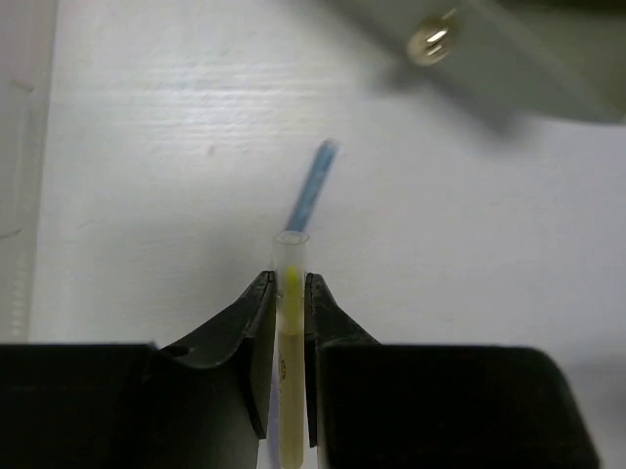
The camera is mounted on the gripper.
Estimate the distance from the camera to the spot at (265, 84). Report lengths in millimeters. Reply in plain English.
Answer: Its depth is about 255 mm.
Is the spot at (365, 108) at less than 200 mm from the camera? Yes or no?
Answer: no
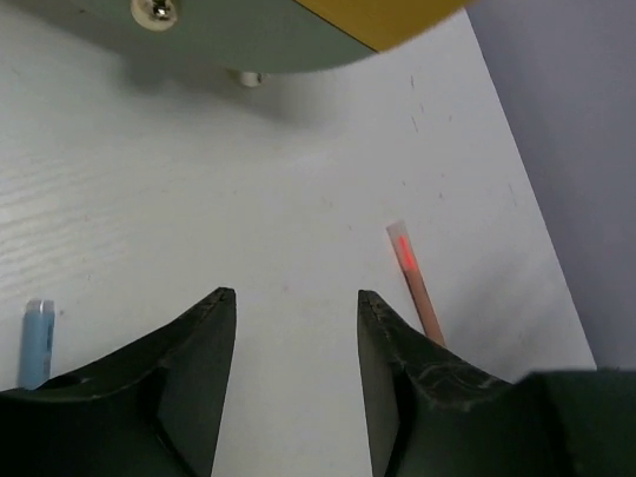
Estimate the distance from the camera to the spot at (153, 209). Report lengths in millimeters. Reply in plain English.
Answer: Its depth is about 249 mm.
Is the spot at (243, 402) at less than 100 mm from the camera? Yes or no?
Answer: no
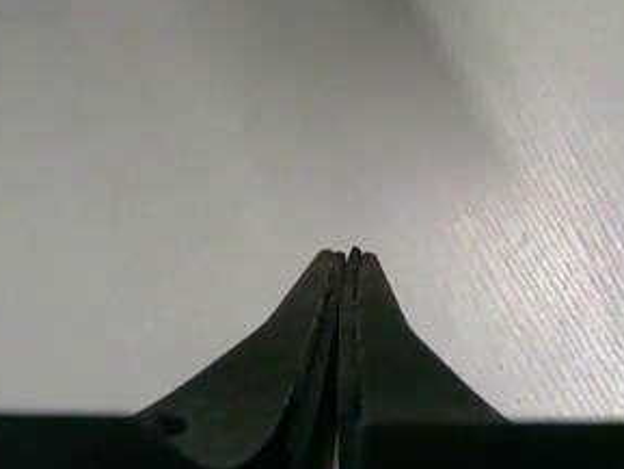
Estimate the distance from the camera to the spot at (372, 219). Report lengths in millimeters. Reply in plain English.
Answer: Its depth is about 348 mm.
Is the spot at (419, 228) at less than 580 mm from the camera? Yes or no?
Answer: yes
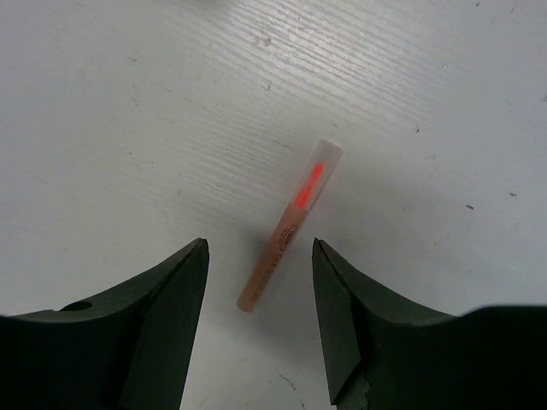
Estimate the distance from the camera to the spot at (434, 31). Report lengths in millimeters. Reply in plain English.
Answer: Its depth is about 161 mm.
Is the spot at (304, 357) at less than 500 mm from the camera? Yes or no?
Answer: yes
